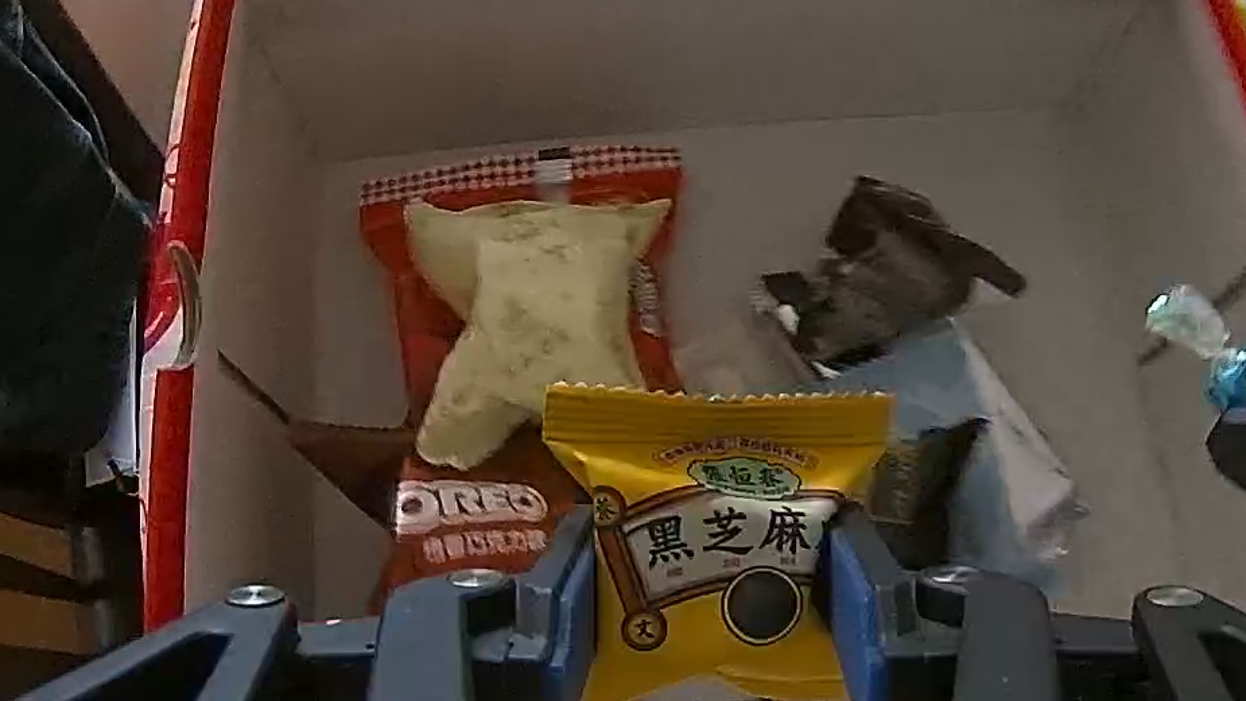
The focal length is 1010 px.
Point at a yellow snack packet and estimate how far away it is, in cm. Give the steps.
Position in the image: (713, 500)
Edge pixels: (708, 674), (717, 398)
Size in pixels = √((717 - 708)² + (674 - 398)²) = 276 px
Physical size ≈ 4.0 cm
Distance from the camera = focal length × physical size / size in pixels = 1010 × 4.0 / 276 = 14.6 cm
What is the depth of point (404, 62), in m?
0.290
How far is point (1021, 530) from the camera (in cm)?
27.2
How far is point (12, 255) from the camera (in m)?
0.471
